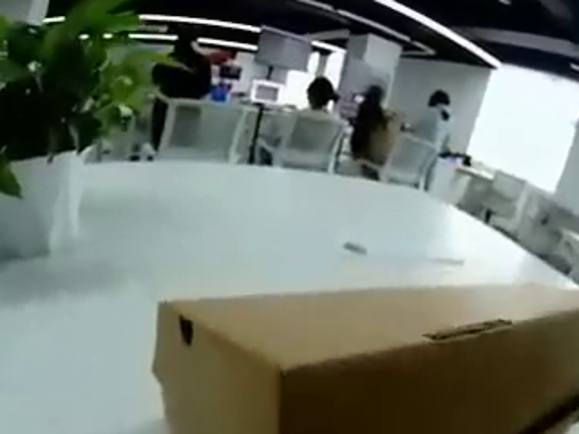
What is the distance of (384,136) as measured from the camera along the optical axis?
3193 millimetres

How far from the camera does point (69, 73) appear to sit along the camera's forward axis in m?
0.36

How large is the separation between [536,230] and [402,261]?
4578 mm

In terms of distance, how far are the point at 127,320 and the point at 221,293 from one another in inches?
4.33

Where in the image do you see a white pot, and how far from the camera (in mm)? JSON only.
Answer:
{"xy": [28, 199], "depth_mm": 384}

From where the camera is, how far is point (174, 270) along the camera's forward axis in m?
0.43

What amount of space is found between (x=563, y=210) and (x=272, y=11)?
5092 mm

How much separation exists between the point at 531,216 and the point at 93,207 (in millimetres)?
4947

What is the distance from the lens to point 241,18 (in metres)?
5.82

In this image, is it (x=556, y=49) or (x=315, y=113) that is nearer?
(x=315, y=113)

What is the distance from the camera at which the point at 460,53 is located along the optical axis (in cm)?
533.1

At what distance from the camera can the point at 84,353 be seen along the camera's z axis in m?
0.27

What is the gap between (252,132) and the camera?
3.44 meters

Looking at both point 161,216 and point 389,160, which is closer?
point 161,216

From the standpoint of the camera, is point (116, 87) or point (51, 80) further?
point (116, 87)

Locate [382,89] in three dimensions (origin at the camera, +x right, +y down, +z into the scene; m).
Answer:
(0.958, -1.415, 3.866)

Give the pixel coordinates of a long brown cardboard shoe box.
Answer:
[398, 382]

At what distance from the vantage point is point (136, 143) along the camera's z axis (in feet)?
8.99

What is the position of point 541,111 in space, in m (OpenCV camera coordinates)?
(3.485, -1.784, 4.475)
